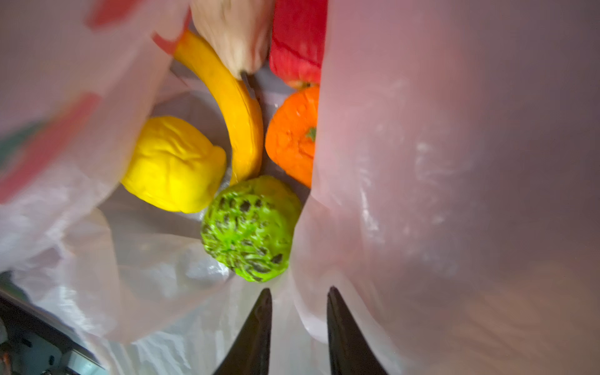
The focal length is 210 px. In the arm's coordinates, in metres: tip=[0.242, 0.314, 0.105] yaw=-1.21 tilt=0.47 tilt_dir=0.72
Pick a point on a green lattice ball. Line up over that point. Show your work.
Green lattice ball: pixel (250, 227)
Spot straight below the gripper: (312, 241)
Offset right in the picture: about -0.030 m
Offset up in the picture: about 0.024 m
Picture right, in the arm's axes = (cos(yaw), sin(yaw)) = (cos(-1.21), sin(-1.21)) = (0.353, -0.936)
Picture up, in the arm's axes = (-sin(yaw), cos(yaw)) = (0.936, 0.353)
Move = offset right * picture right + offset up * picture up = -0.030 * (0.353, -0.936) + 0.024 * (0.936, 0.353) = (0.012, 0.037) m
New position = tip + move = (0.242, 0.314) + (0.012, 0.037) = (0.254, 0.351) m
Distance to move = sqrt(0.012^2 + 0.037^2) = 0.039 m
Lined up before moving (within 0.02 m)? 0.039 >= 0.02, so no
